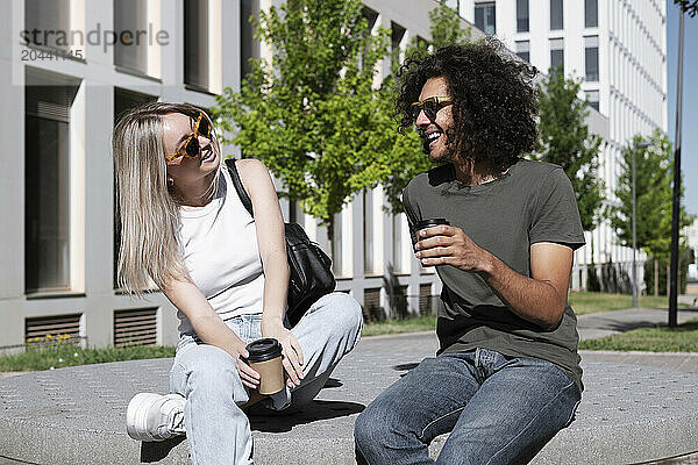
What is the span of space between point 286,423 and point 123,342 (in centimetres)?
1203

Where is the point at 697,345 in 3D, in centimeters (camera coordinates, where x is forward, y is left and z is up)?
(1405, -529, -172)

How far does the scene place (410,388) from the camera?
3.52 metres

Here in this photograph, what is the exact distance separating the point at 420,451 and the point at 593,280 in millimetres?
45920

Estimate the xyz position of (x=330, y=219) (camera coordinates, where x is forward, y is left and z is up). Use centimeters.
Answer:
(1792, 35, 26)

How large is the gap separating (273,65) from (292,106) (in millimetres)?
1105

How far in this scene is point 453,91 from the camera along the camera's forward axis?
3.74m

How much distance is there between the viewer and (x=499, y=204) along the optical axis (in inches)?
142

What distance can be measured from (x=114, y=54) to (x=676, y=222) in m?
11.8

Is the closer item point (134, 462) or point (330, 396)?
point (134, 462)

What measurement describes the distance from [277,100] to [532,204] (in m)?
13.8

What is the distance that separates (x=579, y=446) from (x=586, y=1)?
2615 centimetres

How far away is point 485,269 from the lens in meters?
3.14

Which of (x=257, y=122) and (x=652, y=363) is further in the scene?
(x=257, y=122)

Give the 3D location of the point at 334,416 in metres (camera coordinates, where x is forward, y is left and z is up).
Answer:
(4.23, 0.07, -0.84)

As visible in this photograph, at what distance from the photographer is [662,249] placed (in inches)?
1709

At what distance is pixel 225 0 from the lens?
1855 cm

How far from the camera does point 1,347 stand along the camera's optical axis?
42.1 ft

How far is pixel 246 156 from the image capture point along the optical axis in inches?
720

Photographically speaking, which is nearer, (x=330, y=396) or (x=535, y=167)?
(x=535, y=167)

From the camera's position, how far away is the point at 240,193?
13.7ft

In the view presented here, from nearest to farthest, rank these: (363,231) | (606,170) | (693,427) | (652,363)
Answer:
(693,427) < (652,363) < (363,231) < (606,170)

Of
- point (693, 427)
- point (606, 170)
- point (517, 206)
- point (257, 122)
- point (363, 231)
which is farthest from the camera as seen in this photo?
point (606, 170)
